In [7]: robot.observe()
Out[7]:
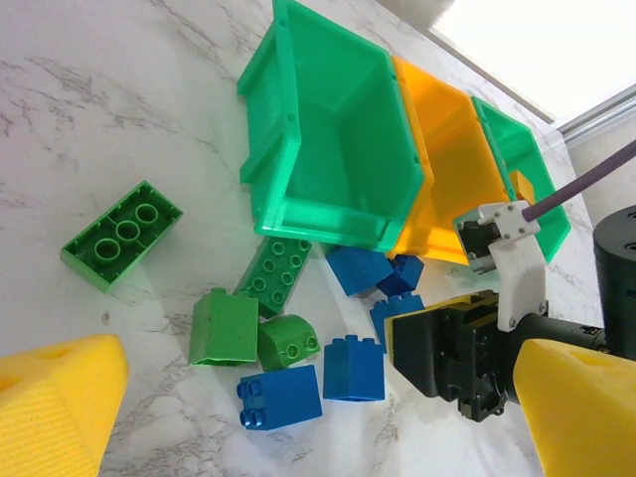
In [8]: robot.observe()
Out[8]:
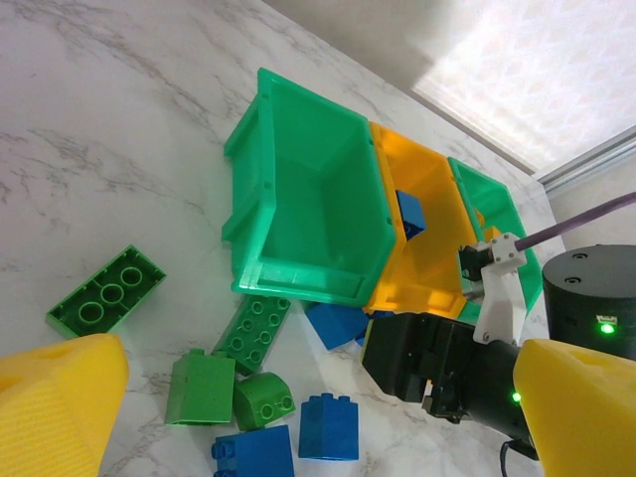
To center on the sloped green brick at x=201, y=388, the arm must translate left.
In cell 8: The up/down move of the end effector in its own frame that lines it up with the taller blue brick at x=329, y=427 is 17.9 centimeters down.
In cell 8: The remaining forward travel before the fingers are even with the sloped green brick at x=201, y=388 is 8.9 centimeters.
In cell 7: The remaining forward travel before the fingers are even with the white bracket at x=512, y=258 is 11.8 centimeters.
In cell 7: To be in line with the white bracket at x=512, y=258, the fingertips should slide 10.8 centimeters right.
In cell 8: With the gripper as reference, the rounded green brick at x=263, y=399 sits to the left.
